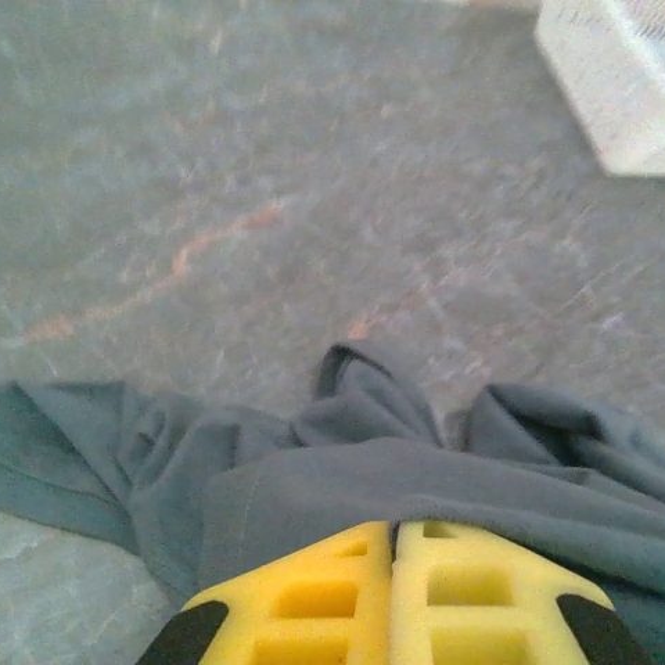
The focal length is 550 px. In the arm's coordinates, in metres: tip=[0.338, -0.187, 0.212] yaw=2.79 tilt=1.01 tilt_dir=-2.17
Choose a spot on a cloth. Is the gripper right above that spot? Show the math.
Cloth: pixel (212, 491)
Going straight down, the gripper lands at: (250, 601)
Offset right in the image ≈ -0.025 m
Offset up in the image ≈ 0.040 m
Image right, in the arm's axes = (cos(yaw), sin(yaw)) = (cos(2.79), sin(2.79)) = (-0.939, 0.344)
Image up, in the arm's axes = (-sin(yaw), cos(yaw)) = (-0.344, -0.939)
Move = offset right · image right + offset up · image up = -0.025 · (-0.939, 0.344) + 0.040 · (-0.344, -0.939) = (0.010, -0.046) m
New position = tip + move = (0.338, -0.187) + (0.010, -0.046) = (0.348, -0.233) m
Length of the move = √(0.010² + (-0.046)²) = 0.047 m
Lined up (within 0.02 m)? 0.047 ≥ 0.02, so no
